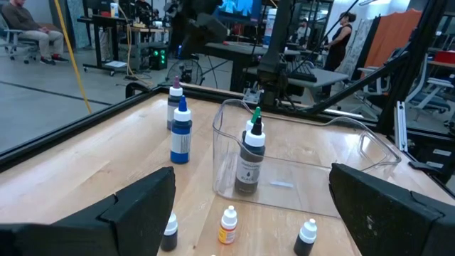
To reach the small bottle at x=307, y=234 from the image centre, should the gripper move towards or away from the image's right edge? towards
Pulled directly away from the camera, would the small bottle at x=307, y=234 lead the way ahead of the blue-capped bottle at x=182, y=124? no
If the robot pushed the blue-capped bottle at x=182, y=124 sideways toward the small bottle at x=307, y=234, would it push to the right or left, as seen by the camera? right
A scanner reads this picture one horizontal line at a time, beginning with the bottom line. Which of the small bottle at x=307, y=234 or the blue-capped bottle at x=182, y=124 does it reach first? the small bottle
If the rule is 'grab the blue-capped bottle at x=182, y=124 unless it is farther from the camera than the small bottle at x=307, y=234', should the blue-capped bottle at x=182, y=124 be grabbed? no
